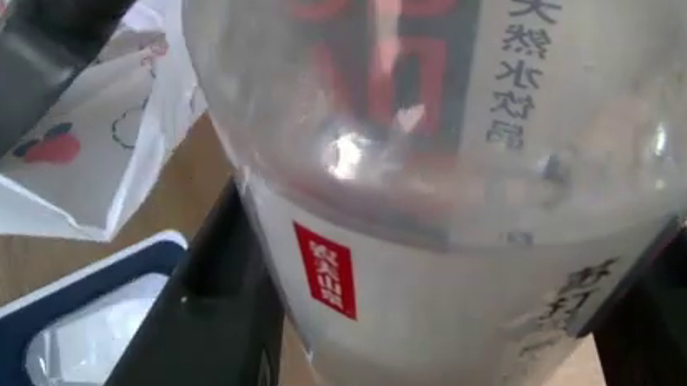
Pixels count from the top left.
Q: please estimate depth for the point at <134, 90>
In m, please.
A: About 0.315 m from the camera.
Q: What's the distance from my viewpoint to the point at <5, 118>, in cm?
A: I'd estimate 24.1 cm.
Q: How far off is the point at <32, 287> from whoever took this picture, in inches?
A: Close to 10.7 in.
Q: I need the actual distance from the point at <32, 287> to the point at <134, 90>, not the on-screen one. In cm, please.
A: Roughly 11.8 cm.
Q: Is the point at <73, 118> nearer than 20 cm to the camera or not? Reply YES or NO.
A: NO
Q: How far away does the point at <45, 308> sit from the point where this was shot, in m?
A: Maybe 0.214 m.
